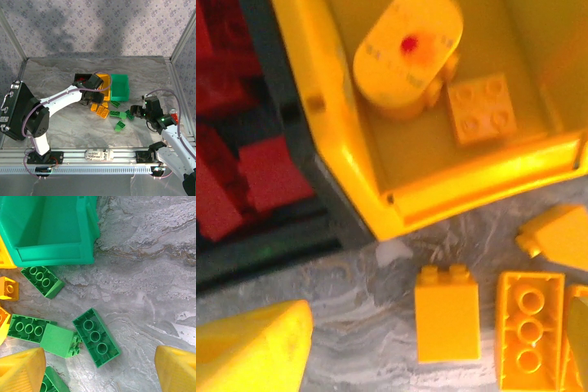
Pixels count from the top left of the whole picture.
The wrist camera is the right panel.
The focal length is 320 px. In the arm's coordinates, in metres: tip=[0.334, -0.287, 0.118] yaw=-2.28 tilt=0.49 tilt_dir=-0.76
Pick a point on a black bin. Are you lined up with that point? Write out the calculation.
Black bin: pixel (290, 237)
Spot straight below the gripper: (434, 267)
Error right in the image ≈ -0.066 m
Error up in the image ≈ 0.020 m
Image right, in the arm's axes = (cos(yaw), sin(yaw)) = (cos(-2.28), sin(-2.28)) = (-0.651, -0.759)
Image up, in the arm's axes = (-sin(yaw), cos(yaw)) = (0.759, -0.651)
Move = error right × image right + error up × image up = -0.066 × (-0.651, -0.759) + 0.020 × (0.759, -0.651) = (0.058, 0.037) m
Target = tip + move = (0.334, -0.287) + (0.058, 0.037) = (0.392, -0.250) m
Length of the move = √(0.058² + 0.037²) = 0.069 m
Lined up (within 0.02 m)? 0.069 ≥ 0.02, so no
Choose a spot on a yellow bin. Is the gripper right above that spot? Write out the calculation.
Yellow bin: pixel (482, 175)
Spot straight below the gripper: (434, 267)
Error right in the image ≈ 0.023 m
Error up in the image ≈ 0.047 m
Image right, in the arm's axes = (cos(yaw), sin(yaw)) = (cos(-2.28), sin(-2.28)) = (-0.651, -0.759)
Image up, in the arm's axes = (-sin(yaw), cos(yaw)) = (0.759, -0.651)
Move = error right × image right + error up × image up = 0.023 × (-0.651, -0.759) + 0.047 × (0.759, -0.651) = (0.021, -0.048) m
Target = tip + move = (0.334, -0.287) + (0.021, -0.048) = (0.355, -0.335) m
Length of the move = √(0.021² + (-0.048)²) = 0.052 m
Lined up (within 0.02 m)? 0.052 ≥ 0.02, so no
